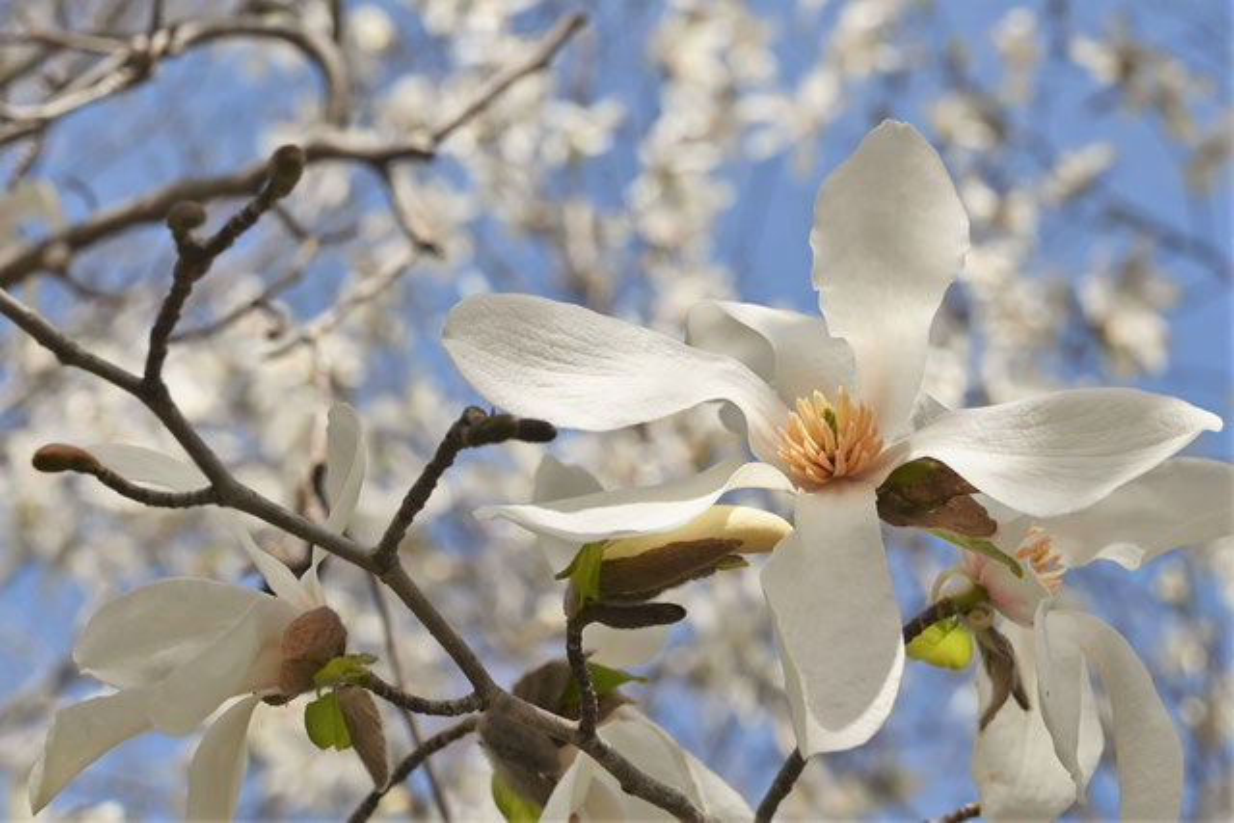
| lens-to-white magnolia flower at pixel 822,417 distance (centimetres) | 29.9 |
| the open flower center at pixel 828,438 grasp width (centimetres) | 1.5 |
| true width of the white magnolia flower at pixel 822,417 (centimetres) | 11.4 |
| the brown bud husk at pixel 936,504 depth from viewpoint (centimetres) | 28.7 |
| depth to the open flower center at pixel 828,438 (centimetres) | 29.3 |
